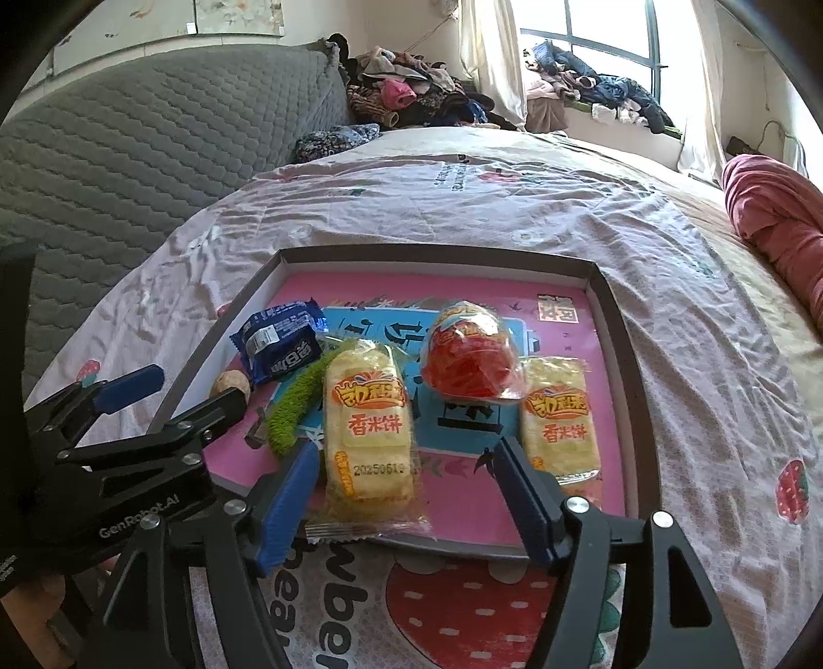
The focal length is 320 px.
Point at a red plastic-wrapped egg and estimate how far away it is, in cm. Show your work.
Position in the image: (468, 355)
Edge pixels: (422, 349), (515, 351)
Size in pixels = √((515 - 422)² + (351 - 349)²) = 93 px
Physical size ≈ 4.8 cm
Distance = focal length × physical size / size in pixels = 320 × 4.8 / 93 = 16.5 cm
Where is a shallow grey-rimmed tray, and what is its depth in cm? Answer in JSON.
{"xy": [615, 330], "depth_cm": 19.0}
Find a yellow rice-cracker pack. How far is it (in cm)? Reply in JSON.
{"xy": [368, 427], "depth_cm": 13.3}
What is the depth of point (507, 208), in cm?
35.6
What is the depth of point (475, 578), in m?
0.123
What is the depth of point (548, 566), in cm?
5.9
